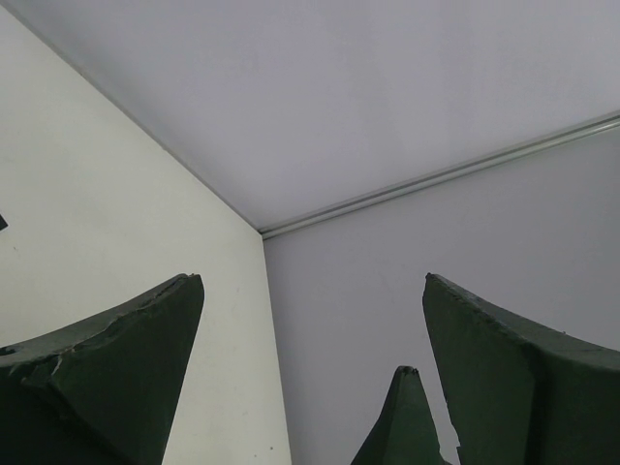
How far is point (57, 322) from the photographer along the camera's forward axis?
38.0 cm

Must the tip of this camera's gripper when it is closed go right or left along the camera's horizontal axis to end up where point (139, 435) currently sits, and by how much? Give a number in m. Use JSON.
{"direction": "left", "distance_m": 0.045}

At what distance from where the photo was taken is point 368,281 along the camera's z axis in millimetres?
916

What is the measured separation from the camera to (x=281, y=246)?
3.401 ft

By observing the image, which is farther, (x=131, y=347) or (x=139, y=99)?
(x=139, y=99)

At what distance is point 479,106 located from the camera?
0.765m

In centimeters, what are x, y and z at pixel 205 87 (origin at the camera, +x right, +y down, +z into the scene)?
(-17.3, -24.5, 62.3)

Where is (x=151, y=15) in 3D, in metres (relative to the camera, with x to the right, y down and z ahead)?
(-0.215, -0.300, 0.509)

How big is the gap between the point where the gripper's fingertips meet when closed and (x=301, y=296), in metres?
0.820

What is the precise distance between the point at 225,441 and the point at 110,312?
1.873 ft

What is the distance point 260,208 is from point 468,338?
0.881m

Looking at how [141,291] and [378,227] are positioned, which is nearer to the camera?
[141,291]

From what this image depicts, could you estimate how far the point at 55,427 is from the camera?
0.220 feet

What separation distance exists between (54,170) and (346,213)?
69.3cm

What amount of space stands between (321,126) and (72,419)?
0.723 m

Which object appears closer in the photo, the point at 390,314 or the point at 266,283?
the point at 390,314

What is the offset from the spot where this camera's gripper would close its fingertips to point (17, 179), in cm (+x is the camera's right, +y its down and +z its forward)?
(-30.2, -7.7, 23.8)

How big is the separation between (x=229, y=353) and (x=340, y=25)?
57.0 centimetres

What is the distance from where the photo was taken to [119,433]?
0.088 m

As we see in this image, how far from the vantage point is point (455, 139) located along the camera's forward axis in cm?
85.0

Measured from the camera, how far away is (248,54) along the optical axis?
585mm

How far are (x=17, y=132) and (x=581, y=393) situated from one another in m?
0.517

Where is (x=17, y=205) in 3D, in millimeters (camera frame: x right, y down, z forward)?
(-295, -31, 378)

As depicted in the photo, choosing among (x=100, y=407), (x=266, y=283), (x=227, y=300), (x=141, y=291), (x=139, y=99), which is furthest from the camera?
(x=266, y=283)

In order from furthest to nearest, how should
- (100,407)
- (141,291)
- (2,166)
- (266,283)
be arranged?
(266,283) > (141,291) > (2,166) > (100,407)

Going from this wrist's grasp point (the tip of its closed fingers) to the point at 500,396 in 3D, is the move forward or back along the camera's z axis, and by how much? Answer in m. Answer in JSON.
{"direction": "back", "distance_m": 0.062}

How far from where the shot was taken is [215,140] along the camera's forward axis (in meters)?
0.732
